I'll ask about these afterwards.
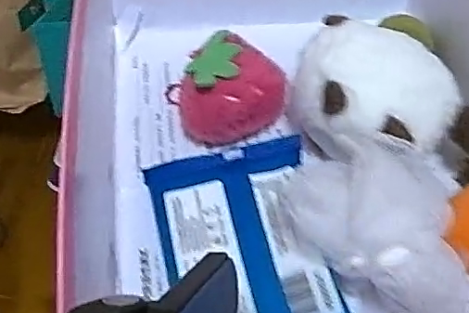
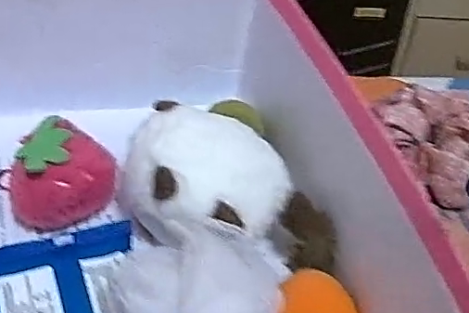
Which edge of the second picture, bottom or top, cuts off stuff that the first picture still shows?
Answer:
bottom
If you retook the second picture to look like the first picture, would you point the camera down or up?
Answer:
down
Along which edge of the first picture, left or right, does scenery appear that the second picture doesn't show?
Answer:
left
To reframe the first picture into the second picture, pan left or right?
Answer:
right
